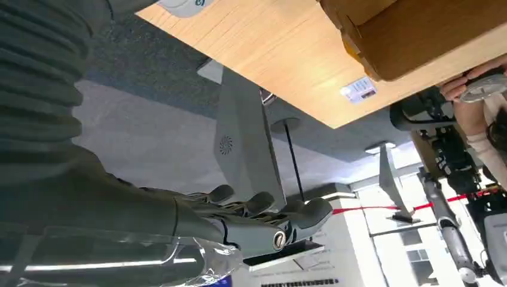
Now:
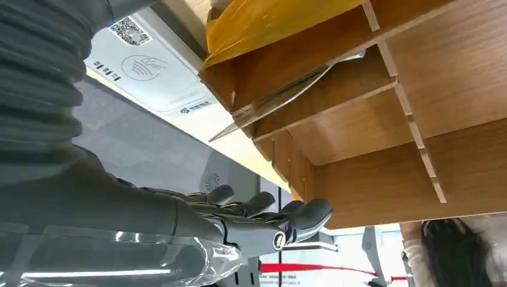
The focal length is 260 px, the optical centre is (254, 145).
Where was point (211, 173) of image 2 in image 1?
[224, 136]
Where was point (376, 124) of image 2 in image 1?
out of view
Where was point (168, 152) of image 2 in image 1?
[174, 133]
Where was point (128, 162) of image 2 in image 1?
[137, 151]
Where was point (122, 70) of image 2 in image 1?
out of view
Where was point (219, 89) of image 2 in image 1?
out of view
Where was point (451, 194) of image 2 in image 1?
out of view
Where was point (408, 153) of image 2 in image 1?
out of view
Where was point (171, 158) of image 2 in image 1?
[178, 138]
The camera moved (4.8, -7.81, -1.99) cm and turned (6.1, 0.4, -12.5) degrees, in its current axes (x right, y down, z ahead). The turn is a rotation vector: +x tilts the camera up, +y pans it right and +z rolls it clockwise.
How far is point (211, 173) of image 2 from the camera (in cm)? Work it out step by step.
Match in image 1: (224, 136)
Lens distortion: small
With the camera's turn undone = (224, 136) rotated by (-6.1, -0.4, 12.5) degrees = (222, 157)
Parallax in y = 157 - 173 = -16 px
Pixels from centre = 157 - 145 = 12 px
Depth = (focal length × move down - pixels from centre × move ahead) / parallax = (260 × (-7.81) - 12 × (-1.99)) / (-16) = (-2030.6 - (-23.88)) / (-16) = -2006.72 / (-16) = 125.4 cm
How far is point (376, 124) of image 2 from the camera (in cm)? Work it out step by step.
Match in image 1: out of view, so can't triangulate
Estimated depth ≈ 20.8 cm
